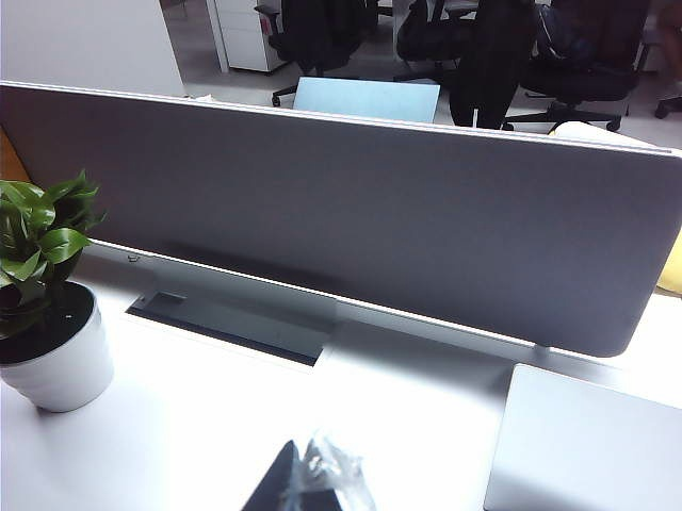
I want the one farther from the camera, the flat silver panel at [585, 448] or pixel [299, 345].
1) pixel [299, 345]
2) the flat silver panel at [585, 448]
1
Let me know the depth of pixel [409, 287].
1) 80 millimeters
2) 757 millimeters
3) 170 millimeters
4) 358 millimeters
2
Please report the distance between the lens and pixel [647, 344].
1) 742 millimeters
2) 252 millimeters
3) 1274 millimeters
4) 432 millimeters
1
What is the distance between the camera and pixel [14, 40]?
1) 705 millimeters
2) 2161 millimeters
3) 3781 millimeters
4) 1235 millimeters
4
